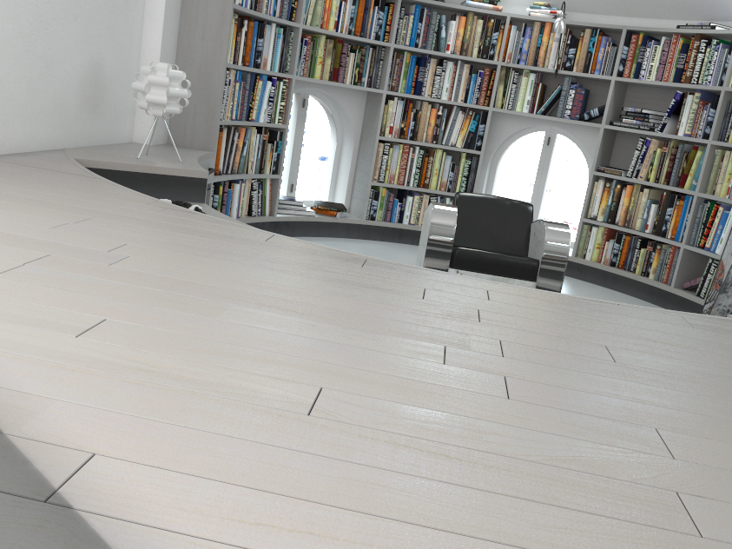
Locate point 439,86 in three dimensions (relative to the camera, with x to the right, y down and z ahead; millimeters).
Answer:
(633, -1617, 6644)

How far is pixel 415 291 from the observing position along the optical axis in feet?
7.23

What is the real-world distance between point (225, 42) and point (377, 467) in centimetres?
438

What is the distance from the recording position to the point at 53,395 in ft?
3.81

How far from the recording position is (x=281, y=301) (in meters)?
1.87

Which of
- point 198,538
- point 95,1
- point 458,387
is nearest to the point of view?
point 198,538

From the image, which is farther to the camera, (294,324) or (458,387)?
(294,324)

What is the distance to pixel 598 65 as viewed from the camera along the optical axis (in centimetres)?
629

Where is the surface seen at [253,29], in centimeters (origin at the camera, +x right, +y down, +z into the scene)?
(-80, -174, 544)

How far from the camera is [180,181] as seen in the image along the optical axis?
13.2 ft

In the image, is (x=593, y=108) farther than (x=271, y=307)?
Yes

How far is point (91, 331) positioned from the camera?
146cm

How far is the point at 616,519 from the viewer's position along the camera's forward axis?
1.09 meters

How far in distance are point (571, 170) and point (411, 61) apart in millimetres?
25327

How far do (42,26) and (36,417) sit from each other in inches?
122

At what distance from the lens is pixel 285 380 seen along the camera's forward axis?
139cm

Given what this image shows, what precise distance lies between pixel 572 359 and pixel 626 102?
523 centimetres

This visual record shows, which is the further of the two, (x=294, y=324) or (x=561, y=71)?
(x=561, y=71)

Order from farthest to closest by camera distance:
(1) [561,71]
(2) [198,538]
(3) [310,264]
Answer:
(1) [561,71] > (3) [310,264] > (2) [198,538]

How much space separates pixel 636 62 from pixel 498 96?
1.12 m

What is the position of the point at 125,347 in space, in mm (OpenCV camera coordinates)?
(-446, 134, 1411)

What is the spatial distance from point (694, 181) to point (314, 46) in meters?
3.06

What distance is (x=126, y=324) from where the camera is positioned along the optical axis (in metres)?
1.53
